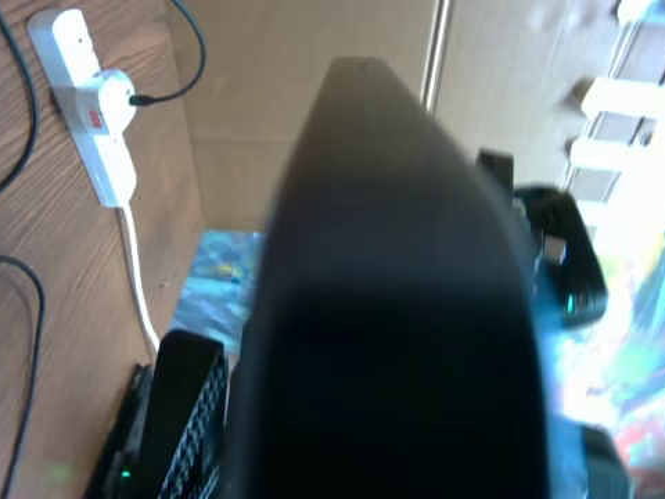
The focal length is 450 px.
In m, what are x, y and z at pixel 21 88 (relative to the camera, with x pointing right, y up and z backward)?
(-0.264, 0.137, -0.371)

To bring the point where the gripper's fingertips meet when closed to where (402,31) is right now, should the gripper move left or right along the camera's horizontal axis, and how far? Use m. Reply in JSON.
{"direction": "right", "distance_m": 0.115}

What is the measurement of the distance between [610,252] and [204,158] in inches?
36.12

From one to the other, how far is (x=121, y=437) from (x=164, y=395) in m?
0.516

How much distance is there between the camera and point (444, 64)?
757 millimetres

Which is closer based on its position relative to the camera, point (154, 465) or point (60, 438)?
point (154, 465)

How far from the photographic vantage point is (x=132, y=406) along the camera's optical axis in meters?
0.585

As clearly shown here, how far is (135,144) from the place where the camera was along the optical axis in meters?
0.600

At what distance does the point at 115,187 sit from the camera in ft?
1.630

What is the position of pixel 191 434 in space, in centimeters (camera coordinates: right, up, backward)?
(-4.0, -5.2, -12.5)

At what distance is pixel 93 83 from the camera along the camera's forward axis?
1.363 feet

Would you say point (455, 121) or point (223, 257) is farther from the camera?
point (223, 257)

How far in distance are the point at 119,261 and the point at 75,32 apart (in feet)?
0.883

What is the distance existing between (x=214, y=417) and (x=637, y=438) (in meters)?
1.896

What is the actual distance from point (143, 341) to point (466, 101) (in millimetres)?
662

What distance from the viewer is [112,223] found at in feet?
1.774

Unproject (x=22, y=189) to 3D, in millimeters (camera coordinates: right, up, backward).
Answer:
(-266, 52, -376)

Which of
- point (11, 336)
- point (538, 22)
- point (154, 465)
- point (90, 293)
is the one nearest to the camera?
point (154, 465)

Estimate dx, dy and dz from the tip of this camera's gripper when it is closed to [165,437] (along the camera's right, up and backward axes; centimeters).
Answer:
(-4.1, -1.6, -2.3)

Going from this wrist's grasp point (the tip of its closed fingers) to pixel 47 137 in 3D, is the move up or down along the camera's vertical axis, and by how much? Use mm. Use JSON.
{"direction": "up", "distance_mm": 138}

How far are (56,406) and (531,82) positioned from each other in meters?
0.831

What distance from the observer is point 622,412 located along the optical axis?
146.1cm

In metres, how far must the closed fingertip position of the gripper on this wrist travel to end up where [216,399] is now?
0.062

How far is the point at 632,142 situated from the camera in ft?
2.794

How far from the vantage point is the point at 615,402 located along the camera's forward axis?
56.22 inches

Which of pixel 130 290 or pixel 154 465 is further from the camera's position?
pixel 130 290

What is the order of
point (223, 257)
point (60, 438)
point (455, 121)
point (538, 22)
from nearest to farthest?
point (60, 438) < point (538, 22) < point (455, 121) < point (223, 257)
